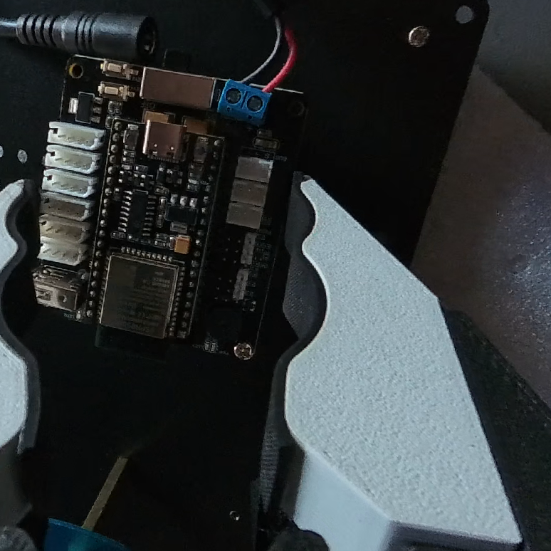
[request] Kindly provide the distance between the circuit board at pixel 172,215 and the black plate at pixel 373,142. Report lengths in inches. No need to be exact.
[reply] About 2 inches, straight-line.
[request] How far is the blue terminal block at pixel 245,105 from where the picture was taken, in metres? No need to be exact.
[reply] Around 0.13 metres.
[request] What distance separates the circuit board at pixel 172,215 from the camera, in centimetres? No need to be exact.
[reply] It's about 13 centimetres away.
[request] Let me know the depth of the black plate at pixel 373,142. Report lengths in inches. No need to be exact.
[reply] The depth is 6 inches.
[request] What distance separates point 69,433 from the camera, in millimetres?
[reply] 183 millimetres or so.
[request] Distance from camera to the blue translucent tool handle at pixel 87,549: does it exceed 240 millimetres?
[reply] nope
